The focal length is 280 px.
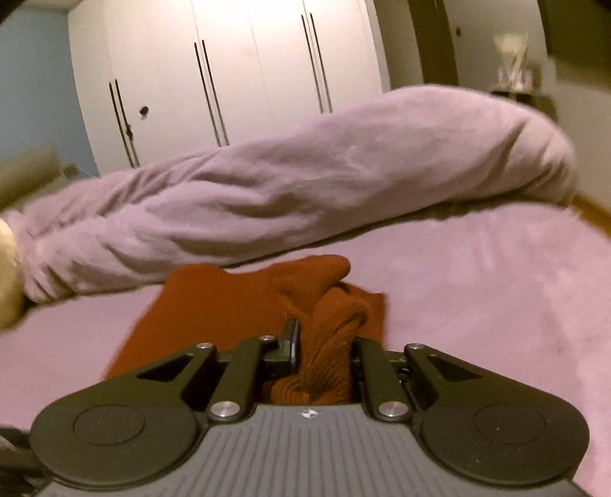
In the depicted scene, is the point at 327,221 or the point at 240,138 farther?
the point at 240,138

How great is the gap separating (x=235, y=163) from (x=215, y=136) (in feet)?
5.758

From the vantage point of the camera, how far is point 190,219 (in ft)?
1.366

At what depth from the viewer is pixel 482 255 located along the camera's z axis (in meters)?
0.303

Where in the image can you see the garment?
(328, 344)

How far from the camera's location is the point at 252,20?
4.806 feet

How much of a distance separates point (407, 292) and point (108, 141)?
2564 mm

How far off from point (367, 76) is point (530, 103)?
1.195 meters

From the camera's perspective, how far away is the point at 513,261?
0.913 ft

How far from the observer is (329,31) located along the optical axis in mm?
1535

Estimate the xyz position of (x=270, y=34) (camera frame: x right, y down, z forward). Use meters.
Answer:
(-0.276, -1.572, 1.534)

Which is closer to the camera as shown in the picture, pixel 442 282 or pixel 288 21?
pixel 442 282

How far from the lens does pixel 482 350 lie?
0.199m

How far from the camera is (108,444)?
0.036m

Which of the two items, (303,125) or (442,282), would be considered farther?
(303,125)

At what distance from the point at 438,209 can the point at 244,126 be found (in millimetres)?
1845

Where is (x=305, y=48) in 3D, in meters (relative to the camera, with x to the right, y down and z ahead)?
(-0.032, -1.465, 1.605)

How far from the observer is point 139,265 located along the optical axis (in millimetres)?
410
